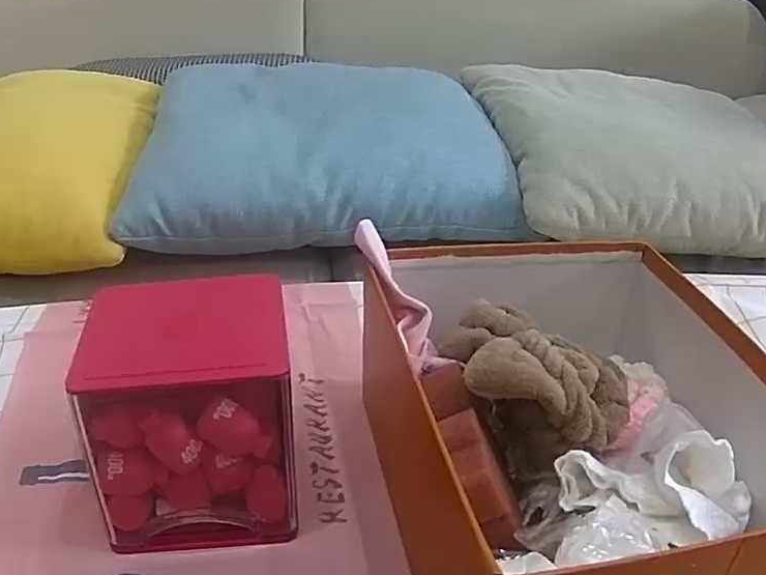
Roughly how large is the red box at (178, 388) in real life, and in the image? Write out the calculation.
Physical size ~ 16.4 cm
Edge pixels: (170, 282), (192, 548)
Size in the image = sqrt((192 - 170)**2 + (548 - 282)**2) = 267 px
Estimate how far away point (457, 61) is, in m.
1.338
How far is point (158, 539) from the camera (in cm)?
44.5
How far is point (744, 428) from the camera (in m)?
0.456
